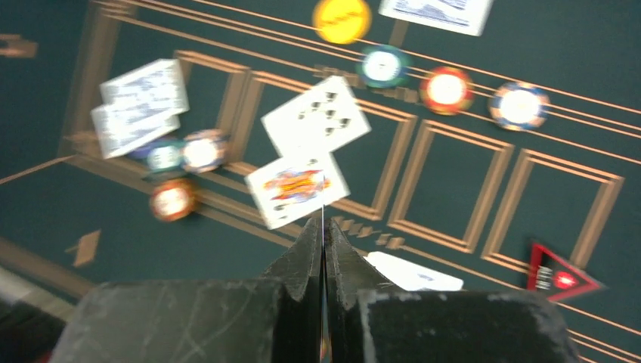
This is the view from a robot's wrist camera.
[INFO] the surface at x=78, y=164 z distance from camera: 40.2 cm.
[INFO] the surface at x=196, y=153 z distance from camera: 34.1 cm.
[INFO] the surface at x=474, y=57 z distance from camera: 30.3 cm.
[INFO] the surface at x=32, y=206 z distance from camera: 42.0 cm.
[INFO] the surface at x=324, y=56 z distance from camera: 33.2 cm.
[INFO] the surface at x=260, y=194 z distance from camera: 35.3 cm.
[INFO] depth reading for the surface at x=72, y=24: 39.5 cm.
